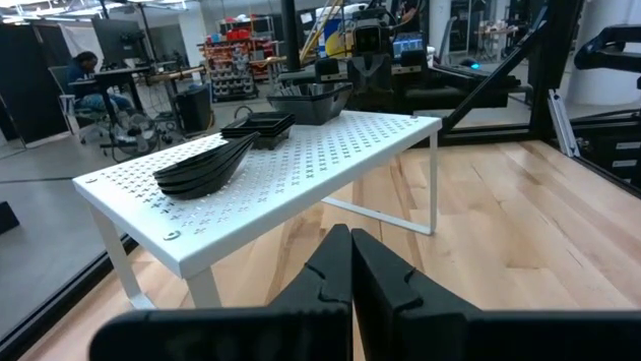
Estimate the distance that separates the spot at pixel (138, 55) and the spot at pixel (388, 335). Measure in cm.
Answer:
Approx. 415.9 cm.
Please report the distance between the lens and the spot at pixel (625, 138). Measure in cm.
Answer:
Approx. 73.6 cm.
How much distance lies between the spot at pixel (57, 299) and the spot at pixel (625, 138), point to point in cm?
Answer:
Approx. 110.9 cm.
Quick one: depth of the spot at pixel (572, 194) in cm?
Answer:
Approx. 54.0 cm.
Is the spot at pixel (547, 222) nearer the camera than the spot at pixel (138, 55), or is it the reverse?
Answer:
The spot at pixel (547, 222).
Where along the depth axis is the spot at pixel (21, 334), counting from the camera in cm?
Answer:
Approx. 37.6 cm.
